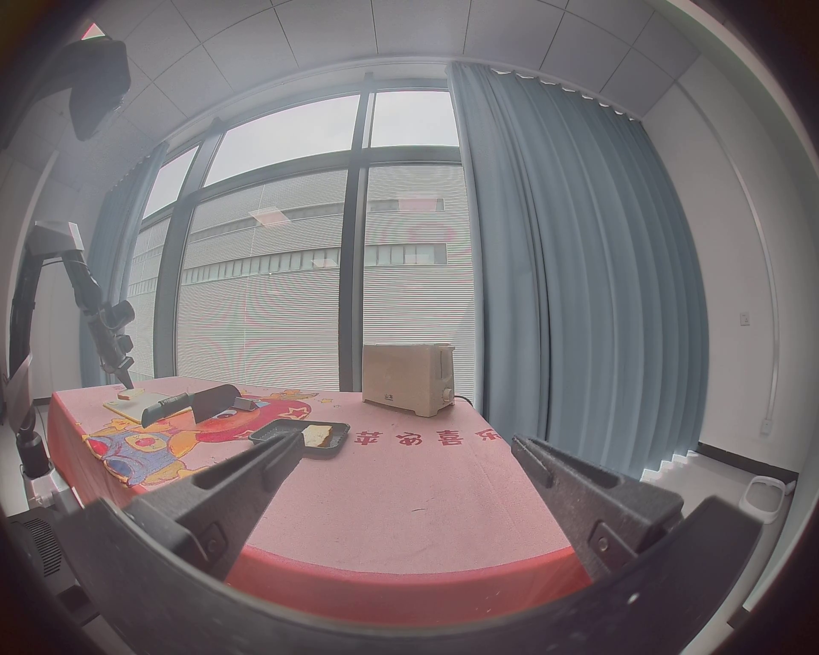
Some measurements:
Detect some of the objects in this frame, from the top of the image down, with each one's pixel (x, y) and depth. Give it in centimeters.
beige toaster: [418, 378]; 48.4 cm
bread slice: [315, 436]; 32.7 cm
black tray: [332, 445]; 31.5 cm

